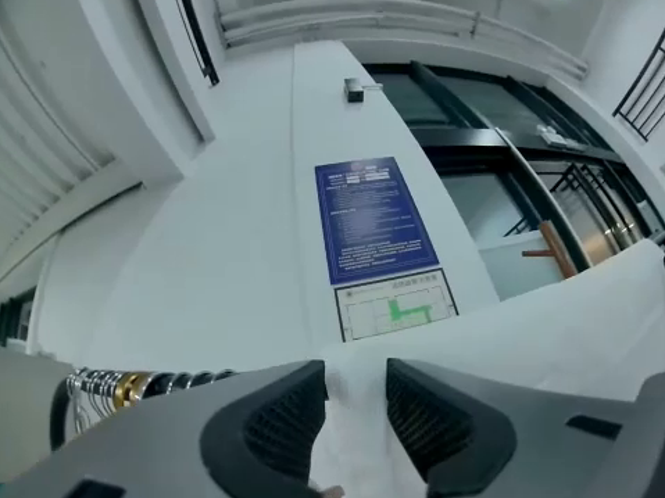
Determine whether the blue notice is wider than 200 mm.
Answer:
yes
